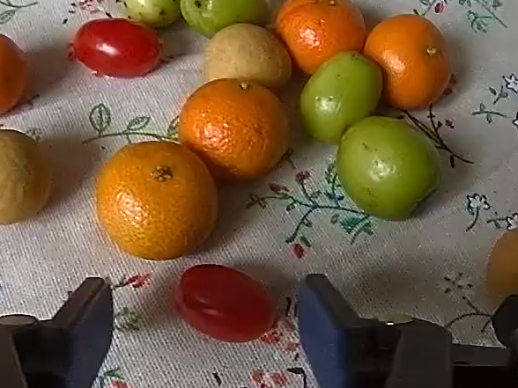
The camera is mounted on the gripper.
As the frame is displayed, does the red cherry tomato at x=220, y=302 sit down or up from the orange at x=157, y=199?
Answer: down
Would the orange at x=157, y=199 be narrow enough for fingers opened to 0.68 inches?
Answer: no
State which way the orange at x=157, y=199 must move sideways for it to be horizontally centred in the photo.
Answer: right
